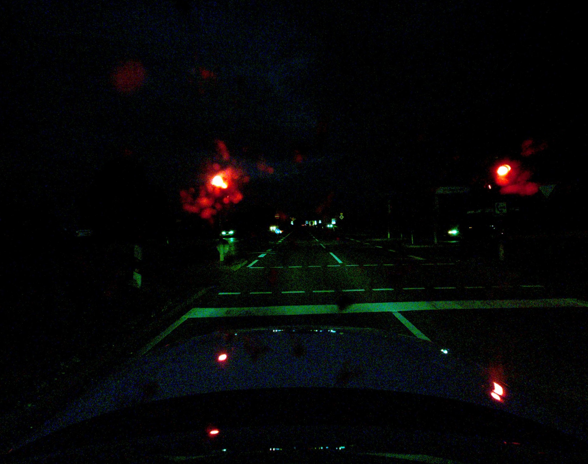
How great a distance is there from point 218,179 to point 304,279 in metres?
5.52

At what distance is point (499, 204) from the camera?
1000 cm

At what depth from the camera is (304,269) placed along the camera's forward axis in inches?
370

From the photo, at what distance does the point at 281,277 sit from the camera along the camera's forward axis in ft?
25.9

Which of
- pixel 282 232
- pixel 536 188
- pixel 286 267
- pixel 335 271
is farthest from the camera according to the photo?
pixel 282 232

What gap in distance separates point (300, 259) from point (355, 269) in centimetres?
343

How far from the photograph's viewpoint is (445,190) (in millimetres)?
17476

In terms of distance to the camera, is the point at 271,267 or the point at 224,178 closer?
the point at 271,267

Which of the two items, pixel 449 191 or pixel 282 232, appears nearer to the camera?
pixel 449 191

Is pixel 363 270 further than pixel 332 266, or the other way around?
pixel 332 266

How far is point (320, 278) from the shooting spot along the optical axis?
7.66 m

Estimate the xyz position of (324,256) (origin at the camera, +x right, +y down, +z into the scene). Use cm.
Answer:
(148, 115, 1308)

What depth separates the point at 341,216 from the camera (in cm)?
4575

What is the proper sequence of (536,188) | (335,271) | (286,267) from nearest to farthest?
(335,271) → (286,267) → (536,188)

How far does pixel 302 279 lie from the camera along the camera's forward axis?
7.65 m

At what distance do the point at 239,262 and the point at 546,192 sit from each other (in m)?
12.0

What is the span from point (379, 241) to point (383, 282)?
16.6 m

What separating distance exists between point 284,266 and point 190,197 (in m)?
29.4

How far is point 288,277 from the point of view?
26.0 feet

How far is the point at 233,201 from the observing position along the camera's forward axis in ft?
35.9

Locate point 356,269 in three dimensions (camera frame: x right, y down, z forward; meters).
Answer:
(2.05, 1.23, 8.95)

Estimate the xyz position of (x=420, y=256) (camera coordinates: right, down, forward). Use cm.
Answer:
(578, 111, 1236)

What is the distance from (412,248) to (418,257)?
14.9 feet
